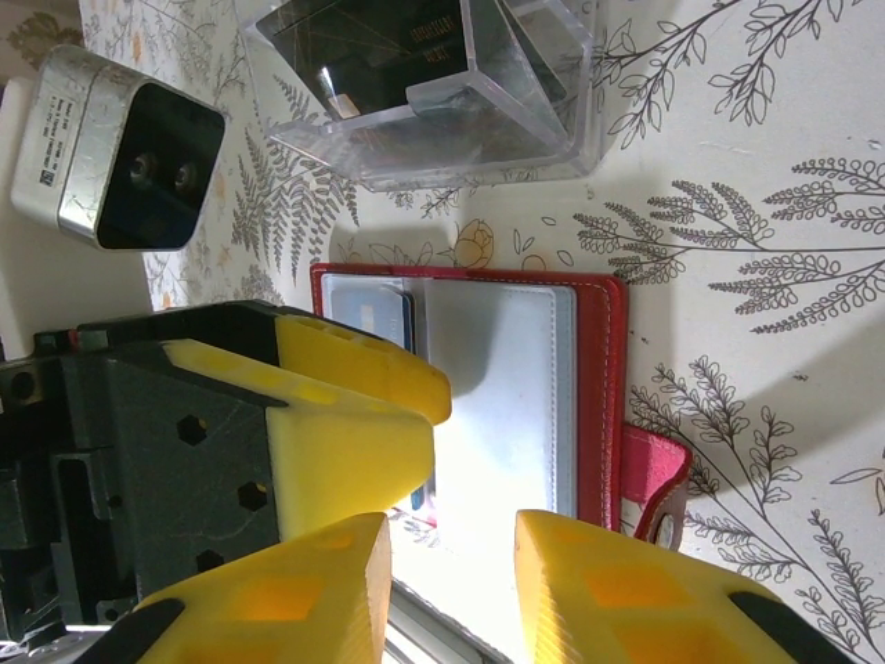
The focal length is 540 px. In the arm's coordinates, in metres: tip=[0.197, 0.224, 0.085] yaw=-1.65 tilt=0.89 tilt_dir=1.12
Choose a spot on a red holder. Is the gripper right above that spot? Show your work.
Red holder: at (604, 374)
Going straight down, the gripper lands at: (659, 438)
Offset right in the picture ~ -0.013 m
Offset up in the picture ~ 0.016 m
Picture right, in the arm's axes = (cos(yaw), sin(yaw)) = (cos(-1.65), sin(-1.65)) = (-0.079, -0.997)
Picture up, in the arm's axes = (-sin(yaw), cos(yaw)) = (0.997, -0.079)
Move = offset right * picture right + offset up * picture up = -0.013 * (-0.079, -0.997) + 0.016 * (0.997, -0.079) = (0.017, 0.012) m
Goal = tip + move = (0.197, 0.224) + (0.017, 0.012) = (0.214, 0.236) m
Length of the move = sqrt(0.017**2 + 0.012**2) = 0.021 m
Lined up (within 0.02 m)? 0.021 >= 0.02, so no
